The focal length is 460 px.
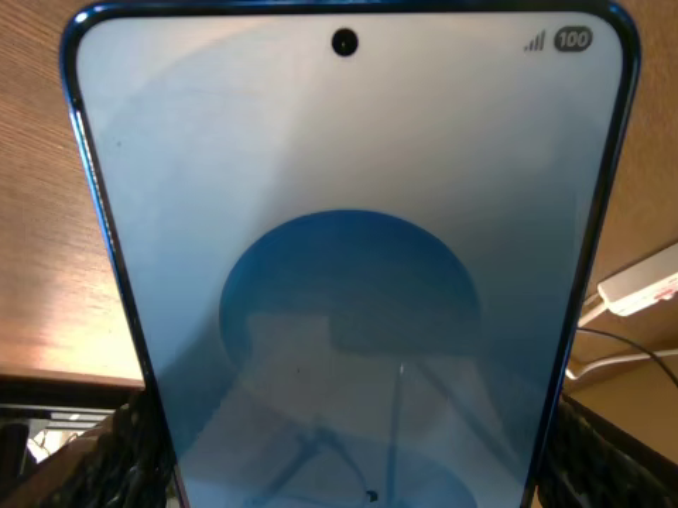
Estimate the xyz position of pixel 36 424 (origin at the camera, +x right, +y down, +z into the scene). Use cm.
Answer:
(-24.3, 13.7, 37.3)

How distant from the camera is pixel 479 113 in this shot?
6.1 cm

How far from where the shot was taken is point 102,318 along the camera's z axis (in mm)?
319

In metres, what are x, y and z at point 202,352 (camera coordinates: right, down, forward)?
(-0.023, 0.017, 0.080)

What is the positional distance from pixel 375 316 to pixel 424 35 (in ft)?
0.139

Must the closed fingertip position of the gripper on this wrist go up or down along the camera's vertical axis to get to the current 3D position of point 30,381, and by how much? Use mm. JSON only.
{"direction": "down", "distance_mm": 66}

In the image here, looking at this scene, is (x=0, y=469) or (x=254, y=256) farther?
(x=0, y=469)

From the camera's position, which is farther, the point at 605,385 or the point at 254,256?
the point at 605,385

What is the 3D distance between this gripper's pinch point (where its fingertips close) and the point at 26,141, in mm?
193

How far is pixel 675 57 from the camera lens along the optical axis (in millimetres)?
229

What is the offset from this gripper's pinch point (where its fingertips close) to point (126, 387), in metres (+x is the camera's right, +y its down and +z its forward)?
(-0.189, 0.083, 0.312)

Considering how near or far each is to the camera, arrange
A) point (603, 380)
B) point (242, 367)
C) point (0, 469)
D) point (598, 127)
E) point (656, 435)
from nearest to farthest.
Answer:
point (598, 127) → point (242, 367) → point (0, 469) → point (656, 435) → point (603, 380)

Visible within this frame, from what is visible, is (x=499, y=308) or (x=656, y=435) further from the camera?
(x=656, y=435)

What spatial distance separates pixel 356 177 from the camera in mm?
66

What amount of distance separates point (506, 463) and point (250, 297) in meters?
0.059

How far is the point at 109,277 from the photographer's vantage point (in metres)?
0.286

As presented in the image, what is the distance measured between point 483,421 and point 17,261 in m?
0.273

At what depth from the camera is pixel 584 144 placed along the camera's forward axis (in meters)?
0.061

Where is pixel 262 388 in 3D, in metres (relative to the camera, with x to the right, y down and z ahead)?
(-0.014, 0.024, 0.083)

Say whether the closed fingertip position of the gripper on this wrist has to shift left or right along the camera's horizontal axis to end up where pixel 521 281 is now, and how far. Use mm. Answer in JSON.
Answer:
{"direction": "right", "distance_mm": 26}

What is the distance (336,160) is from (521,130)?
26 millimetres

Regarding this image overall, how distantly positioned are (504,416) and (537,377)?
0.010 meters

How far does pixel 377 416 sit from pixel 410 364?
13mm

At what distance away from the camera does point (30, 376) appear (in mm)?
364

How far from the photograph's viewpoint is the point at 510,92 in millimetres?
60

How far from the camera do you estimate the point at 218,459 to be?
0.091 metres

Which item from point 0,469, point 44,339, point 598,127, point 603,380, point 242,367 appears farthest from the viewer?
point 603,380
